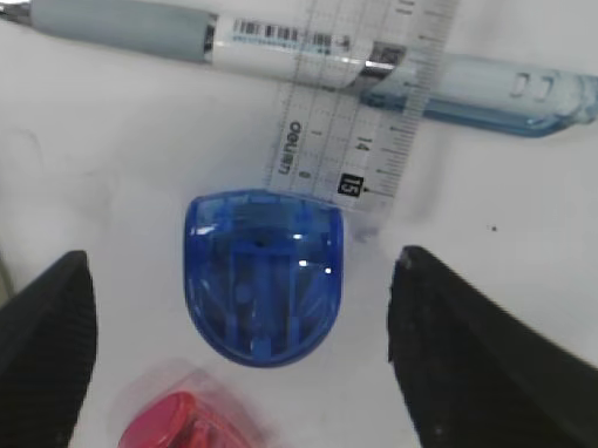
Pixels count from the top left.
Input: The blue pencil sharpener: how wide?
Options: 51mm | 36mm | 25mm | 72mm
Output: 36mm
